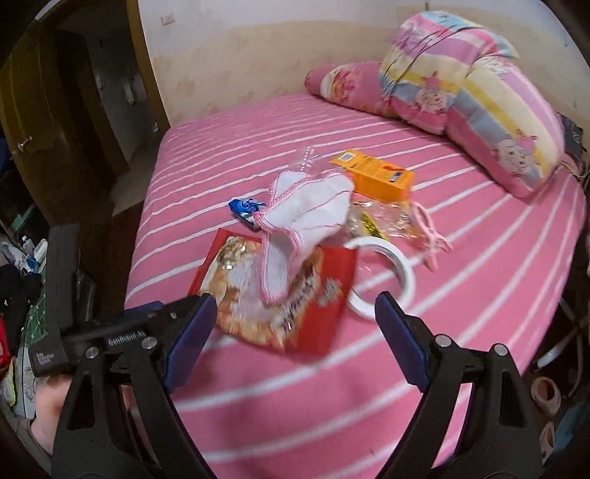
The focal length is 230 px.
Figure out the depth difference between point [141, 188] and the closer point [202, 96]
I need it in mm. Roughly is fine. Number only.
465
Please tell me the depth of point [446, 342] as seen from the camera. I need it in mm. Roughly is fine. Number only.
68
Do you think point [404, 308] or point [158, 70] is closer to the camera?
point [404, 308]
